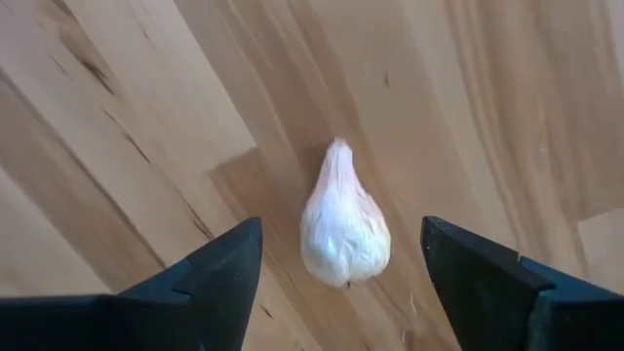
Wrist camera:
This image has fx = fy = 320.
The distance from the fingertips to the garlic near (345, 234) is 2.2 cm.
